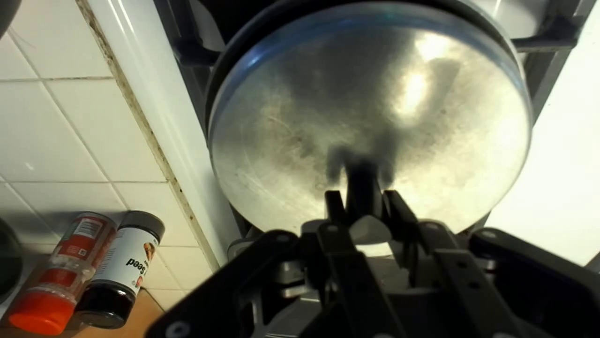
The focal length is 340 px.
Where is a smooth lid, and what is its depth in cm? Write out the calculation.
Location: (285, 122)
Opposite edges: (210, 117), (529, 117)
Apparent size = 529 − 210 = 319 px
Real size ≈ 13.4 cm
Depth = focal length × real size / apparent size = 340 × 13.4 / 319 = 14.3 cm
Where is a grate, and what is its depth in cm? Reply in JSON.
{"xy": [194, 53], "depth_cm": 22.7}
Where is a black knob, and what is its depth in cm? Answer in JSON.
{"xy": [364, 182], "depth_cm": 15.7}
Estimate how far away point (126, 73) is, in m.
0.259
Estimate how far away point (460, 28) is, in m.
0.121
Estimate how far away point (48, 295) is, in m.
0.314
